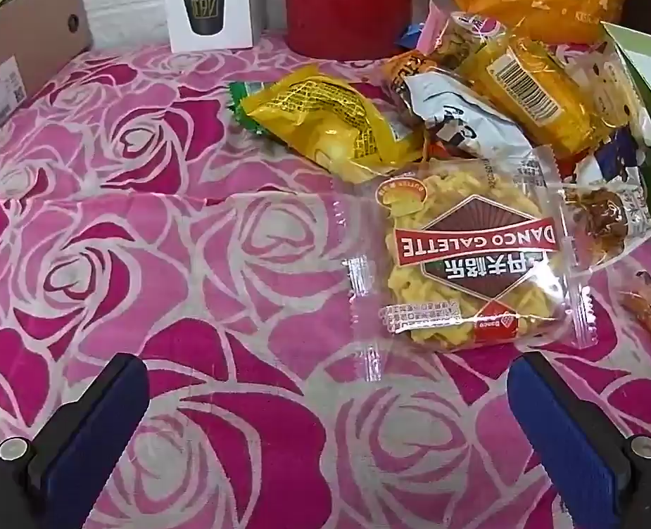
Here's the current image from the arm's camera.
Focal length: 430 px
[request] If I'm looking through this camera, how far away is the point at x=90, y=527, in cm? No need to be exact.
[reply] ~14 cm
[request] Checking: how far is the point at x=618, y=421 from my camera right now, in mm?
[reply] ~163 mm
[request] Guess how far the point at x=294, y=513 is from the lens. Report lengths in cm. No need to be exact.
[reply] ~15 cm
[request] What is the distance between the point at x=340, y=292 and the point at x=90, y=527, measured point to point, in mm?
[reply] ~167 mm
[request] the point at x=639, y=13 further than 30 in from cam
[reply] no
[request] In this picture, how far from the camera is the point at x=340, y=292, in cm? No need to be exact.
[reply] ~22 cm
